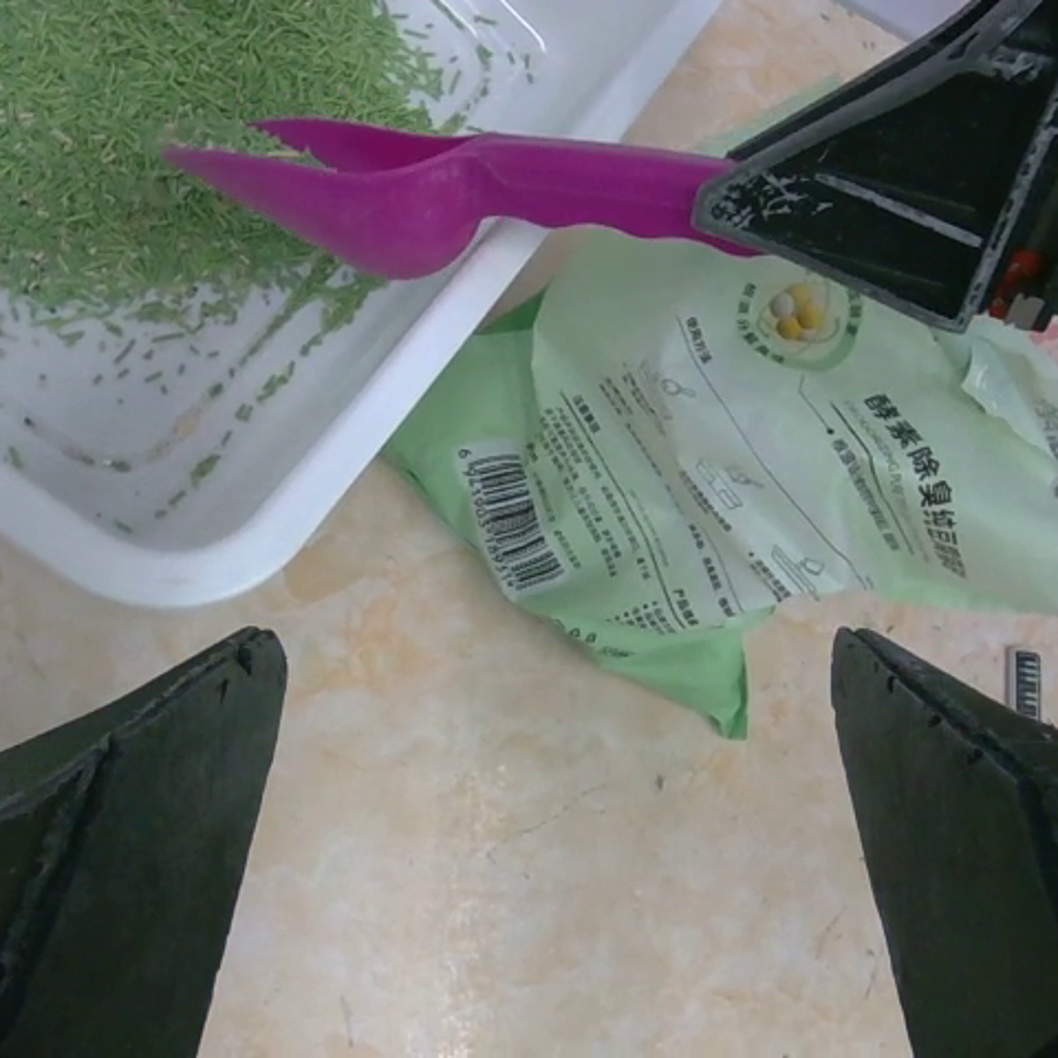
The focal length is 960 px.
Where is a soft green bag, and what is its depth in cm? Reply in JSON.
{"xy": [706, 446], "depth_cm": 35.5}
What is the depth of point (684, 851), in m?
0.474
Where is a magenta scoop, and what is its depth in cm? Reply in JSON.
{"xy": [393, 208], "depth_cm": 29.4}
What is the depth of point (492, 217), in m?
0.302
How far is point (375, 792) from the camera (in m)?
0.411
